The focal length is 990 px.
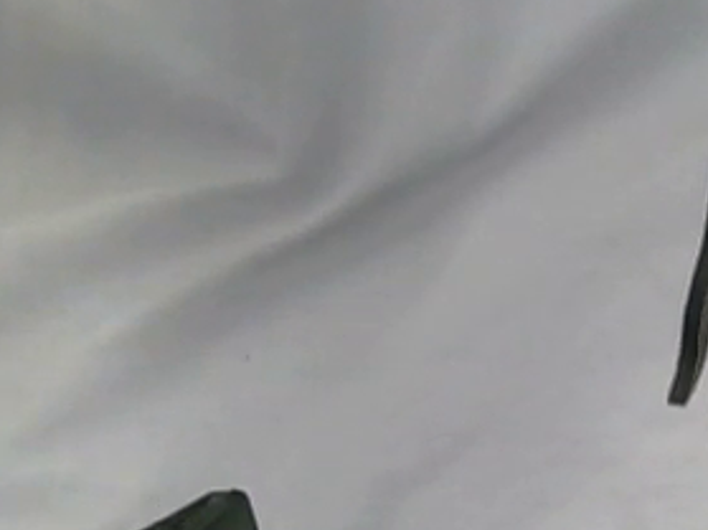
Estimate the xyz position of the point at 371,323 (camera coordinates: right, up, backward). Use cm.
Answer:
(0.5, -1.5, -24.8)

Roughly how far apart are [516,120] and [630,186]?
0.04 m

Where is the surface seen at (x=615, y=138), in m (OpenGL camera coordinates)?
(0.066, 0.032, -0.250)

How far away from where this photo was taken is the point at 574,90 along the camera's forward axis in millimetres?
246

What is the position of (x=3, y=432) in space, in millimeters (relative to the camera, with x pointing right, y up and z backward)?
(-79, -39, -236)

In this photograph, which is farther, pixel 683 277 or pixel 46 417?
pixel 683 277

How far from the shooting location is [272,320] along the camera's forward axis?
243mm

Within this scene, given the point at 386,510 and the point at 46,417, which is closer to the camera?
the point at 46,417

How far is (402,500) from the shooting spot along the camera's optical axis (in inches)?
10.23

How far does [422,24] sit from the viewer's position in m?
0.23

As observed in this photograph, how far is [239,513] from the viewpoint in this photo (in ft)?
0.48

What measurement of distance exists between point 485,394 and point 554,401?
0.02 metres

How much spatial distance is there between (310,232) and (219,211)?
0.02 m

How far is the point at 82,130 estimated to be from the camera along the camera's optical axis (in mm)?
226

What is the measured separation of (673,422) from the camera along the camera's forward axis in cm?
27.2

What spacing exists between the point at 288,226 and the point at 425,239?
0.110 ft

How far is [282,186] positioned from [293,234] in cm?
1.1

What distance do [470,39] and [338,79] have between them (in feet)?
0.11

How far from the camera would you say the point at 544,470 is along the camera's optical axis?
267mm

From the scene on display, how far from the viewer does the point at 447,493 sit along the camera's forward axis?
10.33 inches
